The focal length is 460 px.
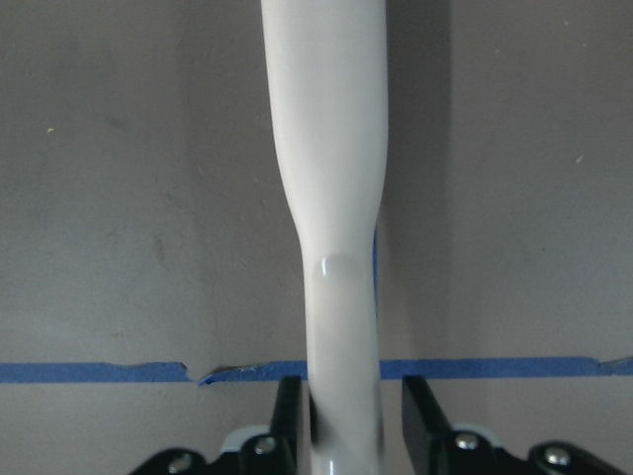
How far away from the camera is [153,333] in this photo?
0.213 m

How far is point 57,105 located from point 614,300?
0.261 meters

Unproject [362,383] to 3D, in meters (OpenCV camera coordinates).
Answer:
(0.014, 0.046, 0.145)

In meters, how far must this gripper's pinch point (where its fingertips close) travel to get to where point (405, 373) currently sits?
0.061

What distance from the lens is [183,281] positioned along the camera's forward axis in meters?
0.209

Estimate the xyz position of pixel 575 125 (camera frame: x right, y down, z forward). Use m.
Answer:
(0.110, -0.049, 0.196)

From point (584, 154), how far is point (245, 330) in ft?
0.552

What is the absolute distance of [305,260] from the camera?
0.499ft

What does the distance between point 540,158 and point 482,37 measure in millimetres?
57

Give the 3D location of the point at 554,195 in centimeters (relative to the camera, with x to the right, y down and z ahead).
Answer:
(10.3, -1.9, 20.1)

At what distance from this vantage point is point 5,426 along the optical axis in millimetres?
221

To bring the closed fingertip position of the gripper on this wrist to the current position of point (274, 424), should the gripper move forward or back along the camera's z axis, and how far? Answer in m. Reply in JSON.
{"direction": "back", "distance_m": 0.034}

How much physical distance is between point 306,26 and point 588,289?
0.168 meters

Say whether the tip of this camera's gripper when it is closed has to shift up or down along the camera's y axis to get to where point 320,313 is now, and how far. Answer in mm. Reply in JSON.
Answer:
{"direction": "up", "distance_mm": 34}

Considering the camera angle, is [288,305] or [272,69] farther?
[288,305]

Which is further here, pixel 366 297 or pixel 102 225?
pixel 102 225

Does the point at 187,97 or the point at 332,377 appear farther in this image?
the point at 187,97

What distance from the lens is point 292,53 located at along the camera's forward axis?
0.472 ft

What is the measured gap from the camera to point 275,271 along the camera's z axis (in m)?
0.207

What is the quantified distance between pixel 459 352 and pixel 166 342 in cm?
13.6

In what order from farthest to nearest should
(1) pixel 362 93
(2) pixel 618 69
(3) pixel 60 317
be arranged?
(3) pixel 60 317
(2) pixel 618 69
(1) pixel 362 93

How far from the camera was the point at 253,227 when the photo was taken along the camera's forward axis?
20.4 cm

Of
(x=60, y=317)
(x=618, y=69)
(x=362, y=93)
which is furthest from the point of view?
(x=60, y=317)

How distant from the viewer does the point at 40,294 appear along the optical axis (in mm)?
210

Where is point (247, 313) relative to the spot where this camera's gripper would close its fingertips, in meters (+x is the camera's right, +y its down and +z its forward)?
(-0.044, -0.024, 0.050)

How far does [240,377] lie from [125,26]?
6.38 inches

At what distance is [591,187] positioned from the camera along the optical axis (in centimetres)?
20.0
